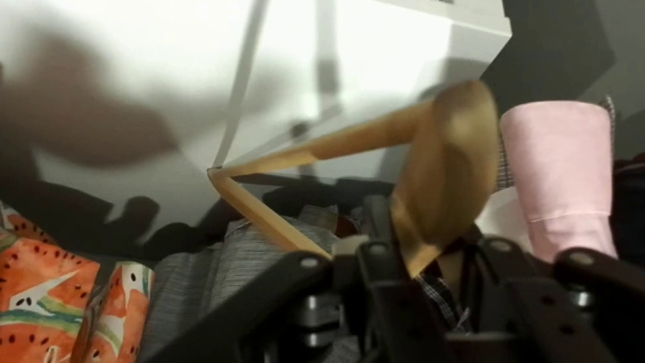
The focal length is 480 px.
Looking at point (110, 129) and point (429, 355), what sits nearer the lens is point (429, 355).
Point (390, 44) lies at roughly 32.3 cm from the camera.
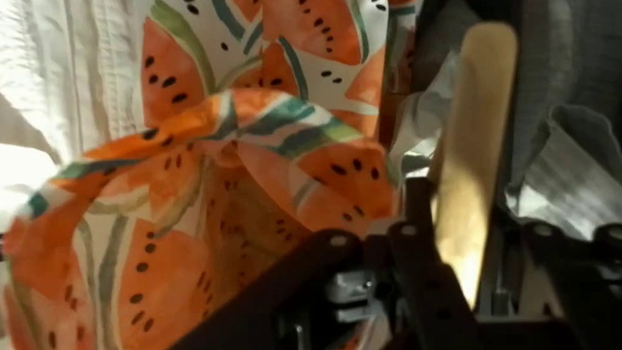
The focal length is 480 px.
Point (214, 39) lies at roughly 25.0 cm from the camera.
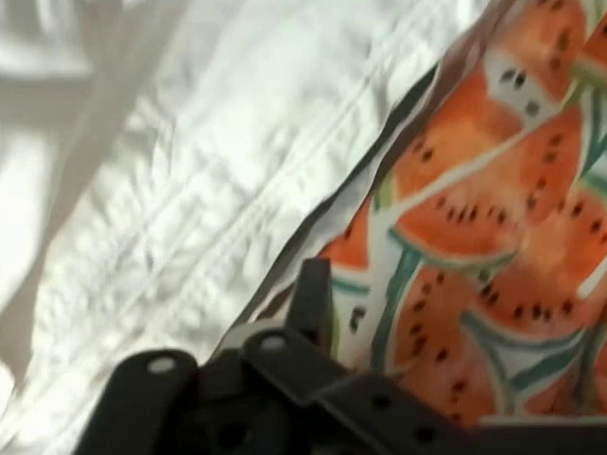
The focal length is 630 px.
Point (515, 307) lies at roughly 25.5 cm from the camera.
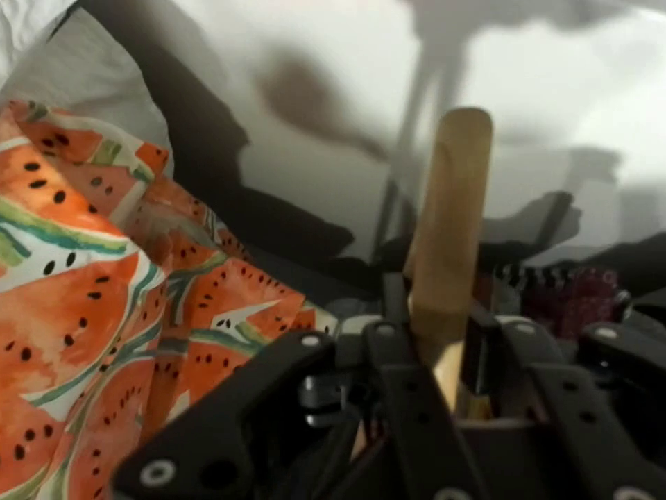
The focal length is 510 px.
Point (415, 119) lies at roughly 30.8 cm from the camera.
